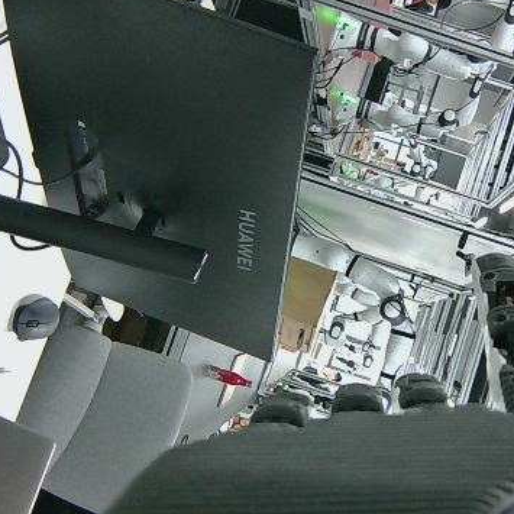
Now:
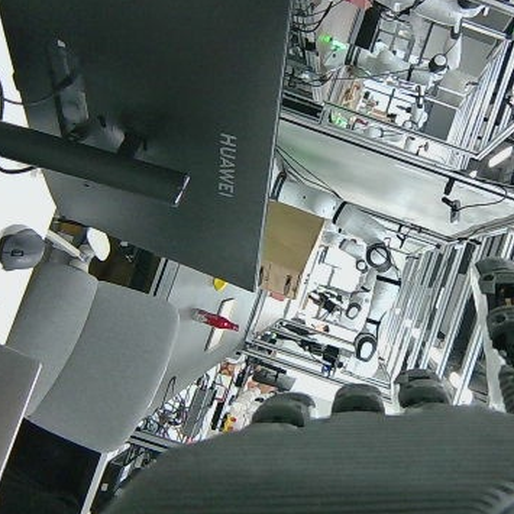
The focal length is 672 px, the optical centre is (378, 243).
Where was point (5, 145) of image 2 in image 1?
[24, 225]
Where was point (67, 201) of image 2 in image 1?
[85, 277]
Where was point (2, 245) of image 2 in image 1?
[17, 316]
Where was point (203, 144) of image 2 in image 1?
[221, 219]
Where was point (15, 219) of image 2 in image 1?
[31, 289]
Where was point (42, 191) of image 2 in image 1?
[58, 260]
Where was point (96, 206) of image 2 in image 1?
[113, 281]
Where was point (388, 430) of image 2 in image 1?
on the gripper
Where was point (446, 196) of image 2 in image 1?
[460, 249]
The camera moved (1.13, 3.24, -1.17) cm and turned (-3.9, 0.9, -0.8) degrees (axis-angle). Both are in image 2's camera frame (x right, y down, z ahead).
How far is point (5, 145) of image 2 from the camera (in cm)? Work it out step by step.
Same point in image 1: (24, 225)
Lens distortion: small
With the camera's turn undone = (24, 225) rotated by (3.9, -0.9, 0.8) degrees = (9, 174)
Parallax in y = 174 - 145 = 29 px
Pixels from centre = 174 - 243 = -69 px
Depth = (focal length * move down - pixels from centre * move ahead) / parallax = (672 * 3.24 - (-69) * (-1.17)) / 29 = (2177.28 - 80.73) / 29 = 2096.55 / 29 = 72.3 cm
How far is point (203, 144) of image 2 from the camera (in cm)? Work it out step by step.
Same point in image 1: (221, 219)
Lens distortion: small
With the camera's turn undone = (221, 219) rotated by (3.9, -0.9, 0.8) degrees = (210, 171)
Parallax in y = 171 - 144 = 27 px
Pixels from centre = 171 - 243 = -72 px
Depth = (focal length * move down - pixels from centre * move ahead) / parallax = (672 * 3.24 - (-72) * (-1.17)) / 27 = (2177.28 - 84.24) / 27 = 2093.04 / 27 = 77.5 cm
